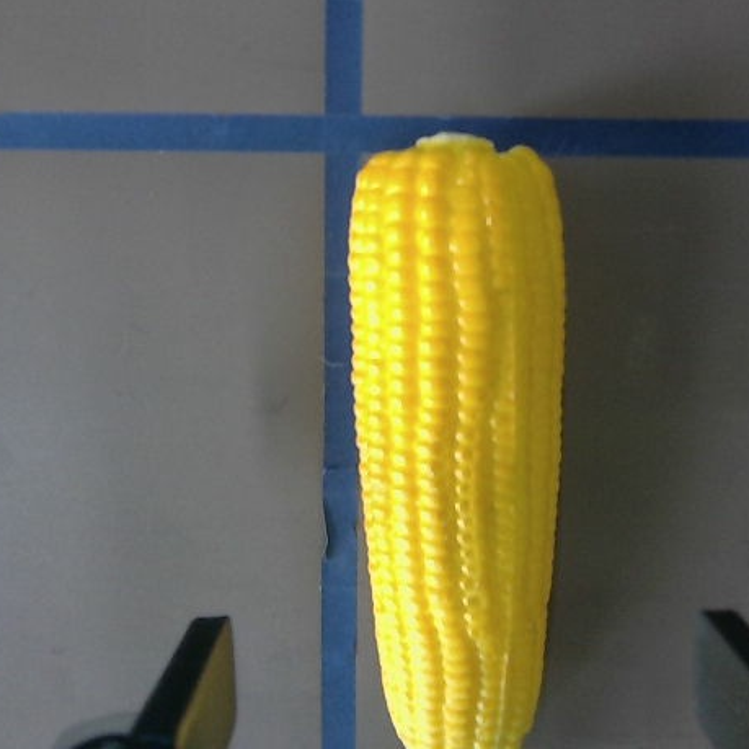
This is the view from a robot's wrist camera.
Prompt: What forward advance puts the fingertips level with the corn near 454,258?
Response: About 0.4 inches

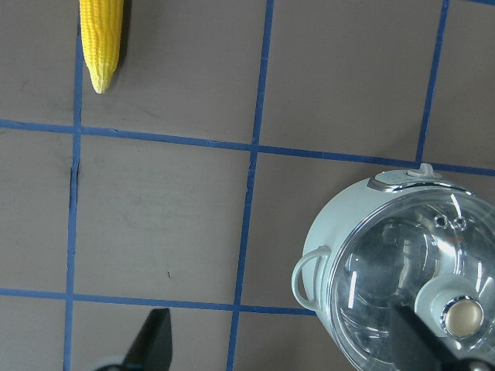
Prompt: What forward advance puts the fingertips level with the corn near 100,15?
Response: About 11.3 inches

